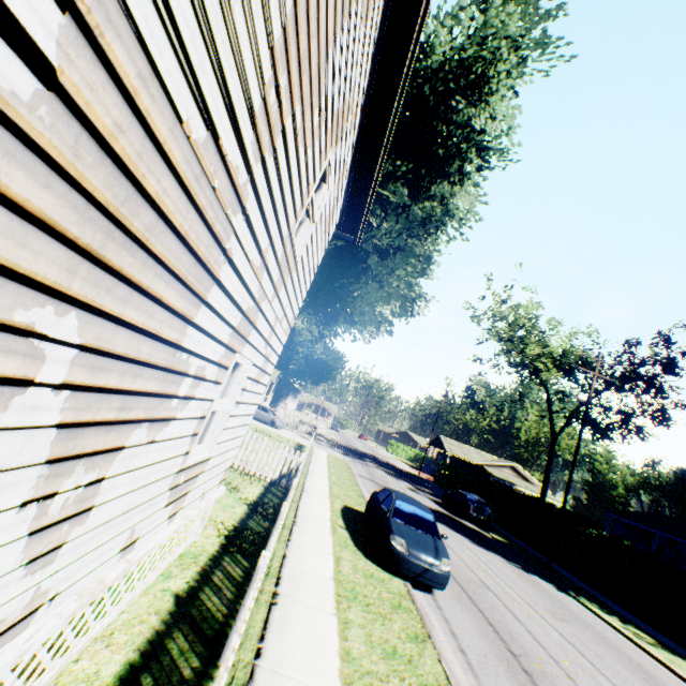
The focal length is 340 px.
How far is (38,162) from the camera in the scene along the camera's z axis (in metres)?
1.34

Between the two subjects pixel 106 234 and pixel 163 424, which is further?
pixel 163 424

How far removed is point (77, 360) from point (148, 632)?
426 cm

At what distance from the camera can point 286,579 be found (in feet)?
21.5

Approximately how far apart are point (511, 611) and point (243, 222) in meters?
12.4

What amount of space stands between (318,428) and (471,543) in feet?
151

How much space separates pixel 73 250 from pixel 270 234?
8.96ft

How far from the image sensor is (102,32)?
1.39 metres

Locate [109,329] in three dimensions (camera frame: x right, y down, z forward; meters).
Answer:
(-1.42, -0.08, 2.09)

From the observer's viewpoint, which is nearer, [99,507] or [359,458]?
[99,507]

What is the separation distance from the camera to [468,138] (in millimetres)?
15305

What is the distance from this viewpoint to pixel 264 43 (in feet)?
8.25

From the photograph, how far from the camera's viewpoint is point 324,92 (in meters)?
4.11

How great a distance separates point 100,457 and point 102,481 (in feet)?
0.99

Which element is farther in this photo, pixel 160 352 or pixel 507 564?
pixel 507 564

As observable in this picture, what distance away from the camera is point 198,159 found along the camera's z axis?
7.53 feet

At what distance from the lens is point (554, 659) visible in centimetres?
788

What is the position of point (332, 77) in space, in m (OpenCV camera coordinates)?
(-0.12, -3.25, 4.20)

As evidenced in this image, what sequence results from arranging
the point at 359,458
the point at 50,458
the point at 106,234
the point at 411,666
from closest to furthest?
the point at 106,234 → the point at 50,458 → the point at 411,666 → the point at 359,458

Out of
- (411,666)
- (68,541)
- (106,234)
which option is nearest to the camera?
(106,234)

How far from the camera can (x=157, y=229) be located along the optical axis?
2.16 metres

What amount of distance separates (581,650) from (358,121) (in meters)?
13.9

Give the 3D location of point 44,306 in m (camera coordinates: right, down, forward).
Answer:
(-1.40, -0.17, 1.61)
